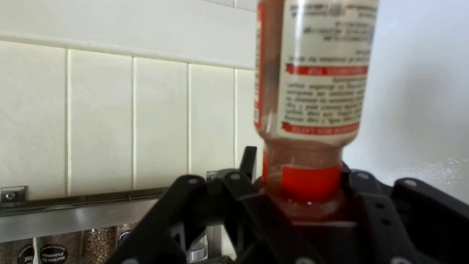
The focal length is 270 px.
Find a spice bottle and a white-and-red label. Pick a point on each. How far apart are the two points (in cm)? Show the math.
Spice bottle: pixel (98, 237), depth ≈ 32.3 cm
White-and-red label: pixel (328, 29), depth ≈ 9.0 cm
Difference in the image plane ≈ 25.3 cm
Depth difference = 32.3 - 9.0 = 23.3 cm
Straight-line distance = √(difference in the image plane² + depth difference²) = √(25.3² + 23.3²) = 34.4 cm
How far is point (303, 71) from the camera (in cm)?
9.6
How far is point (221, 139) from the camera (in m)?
0.46
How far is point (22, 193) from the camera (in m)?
0.33
